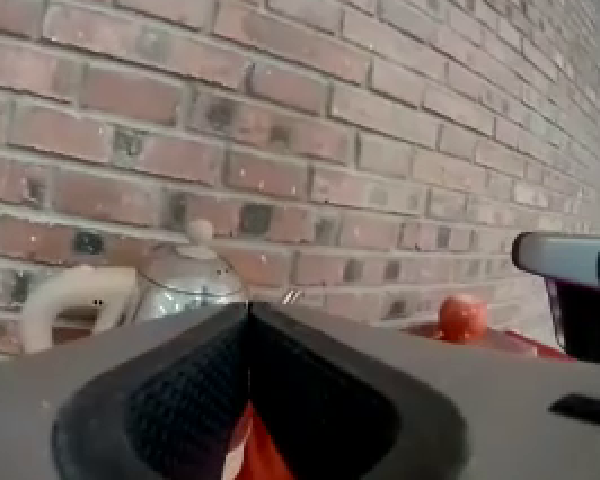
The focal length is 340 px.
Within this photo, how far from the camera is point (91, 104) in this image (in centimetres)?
28.3

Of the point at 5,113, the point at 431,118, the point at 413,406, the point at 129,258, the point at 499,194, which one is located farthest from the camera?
the point at 499,194

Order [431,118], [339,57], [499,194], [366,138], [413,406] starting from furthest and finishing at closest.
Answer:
[499,194] > [431,118] > [366,138] > [339,57] > [413,406]

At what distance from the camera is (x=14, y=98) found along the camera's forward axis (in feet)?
0.790

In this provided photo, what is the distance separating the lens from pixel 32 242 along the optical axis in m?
0.290

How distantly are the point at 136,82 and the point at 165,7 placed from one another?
0.304ft

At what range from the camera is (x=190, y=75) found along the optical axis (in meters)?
0.325

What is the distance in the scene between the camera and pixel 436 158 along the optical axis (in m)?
0.567

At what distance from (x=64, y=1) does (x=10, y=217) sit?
0.771ft

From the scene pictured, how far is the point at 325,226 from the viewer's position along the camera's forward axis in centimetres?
47.4

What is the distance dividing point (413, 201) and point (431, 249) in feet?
0.346

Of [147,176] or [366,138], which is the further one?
[366,138]

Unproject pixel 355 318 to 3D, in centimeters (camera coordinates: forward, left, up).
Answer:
(54.8, -8.5, -12.3)

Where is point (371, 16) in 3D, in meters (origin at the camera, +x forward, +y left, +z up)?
(0.435, -0.118, 0.322)

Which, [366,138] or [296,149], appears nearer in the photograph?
[296,149]

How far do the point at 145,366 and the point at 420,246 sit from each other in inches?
22.46

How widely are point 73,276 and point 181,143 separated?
7.12 inches

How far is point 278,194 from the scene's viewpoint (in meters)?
0.422

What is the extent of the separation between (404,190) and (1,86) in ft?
1.826

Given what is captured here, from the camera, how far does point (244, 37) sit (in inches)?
13.60

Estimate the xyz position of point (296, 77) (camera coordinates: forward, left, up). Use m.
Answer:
(0.394, 0.000, 0.201)

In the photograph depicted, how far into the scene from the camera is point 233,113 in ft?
1.198

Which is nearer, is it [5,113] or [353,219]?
[5,113]
